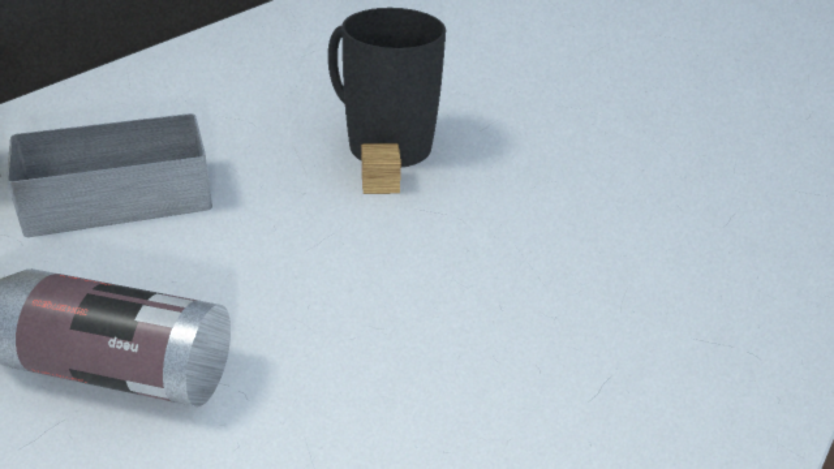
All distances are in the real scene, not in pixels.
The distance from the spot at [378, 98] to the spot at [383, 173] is 6.7cm.
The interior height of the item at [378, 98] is 11.5cm.
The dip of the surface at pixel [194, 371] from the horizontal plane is 90 degrees.
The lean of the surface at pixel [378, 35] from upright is 1 degree.
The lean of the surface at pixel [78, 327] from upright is 50 degrees.
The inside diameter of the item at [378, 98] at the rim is 8.8cm.
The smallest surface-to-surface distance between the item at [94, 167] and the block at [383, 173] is 13.1cm.
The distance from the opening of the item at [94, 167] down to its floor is 5.1cm.
